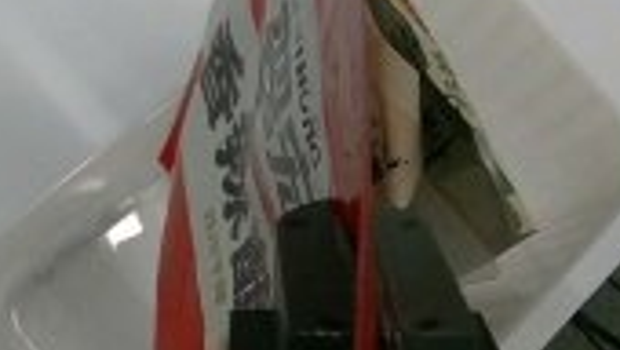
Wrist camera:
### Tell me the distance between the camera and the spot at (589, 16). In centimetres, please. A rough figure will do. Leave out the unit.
44

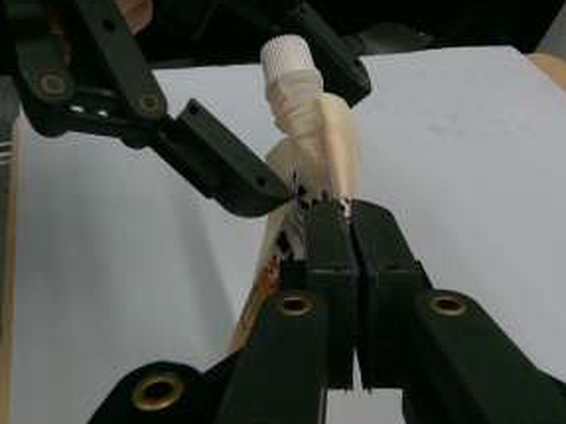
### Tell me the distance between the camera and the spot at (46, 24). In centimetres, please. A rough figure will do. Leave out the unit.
11

